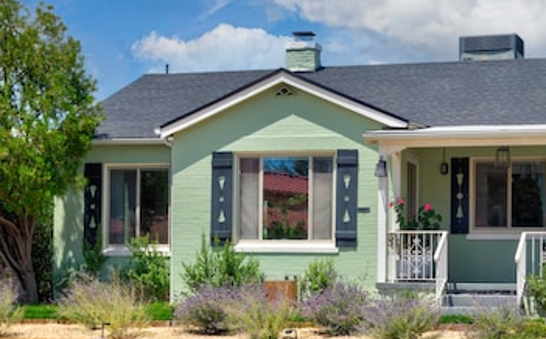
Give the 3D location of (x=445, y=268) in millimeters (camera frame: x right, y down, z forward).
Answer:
(2648, 1515, 17890)

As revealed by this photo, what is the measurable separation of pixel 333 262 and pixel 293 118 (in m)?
2.44

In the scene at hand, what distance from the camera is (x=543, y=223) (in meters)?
19.0

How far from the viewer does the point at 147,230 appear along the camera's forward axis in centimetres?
2107

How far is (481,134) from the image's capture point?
1756 cm

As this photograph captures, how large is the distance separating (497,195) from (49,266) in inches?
324

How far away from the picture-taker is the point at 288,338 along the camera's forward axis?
14259 millimetres

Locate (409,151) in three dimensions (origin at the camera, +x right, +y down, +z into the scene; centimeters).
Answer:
(226, -30, 1933)

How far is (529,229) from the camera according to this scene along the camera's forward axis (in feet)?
62.3

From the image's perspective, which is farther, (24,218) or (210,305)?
(24,218)

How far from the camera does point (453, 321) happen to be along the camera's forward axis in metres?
16.1

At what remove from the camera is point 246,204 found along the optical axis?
19.4 metres

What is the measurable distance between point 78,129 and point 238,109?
109 inches

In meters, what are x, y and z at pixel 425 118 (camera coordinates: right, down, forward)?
(2.52, -0.84, 19.38)

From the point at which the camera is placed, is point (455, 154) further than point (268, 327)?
Yes

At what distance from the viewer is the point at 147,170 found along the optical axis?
2111cm

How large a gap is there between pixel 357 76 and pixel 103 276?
6.17 metres

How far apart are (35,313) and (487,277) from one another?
7.24m

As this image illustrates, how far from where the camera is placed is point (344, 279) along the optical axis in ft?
60.9

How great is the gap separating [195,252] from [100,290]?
3584mm
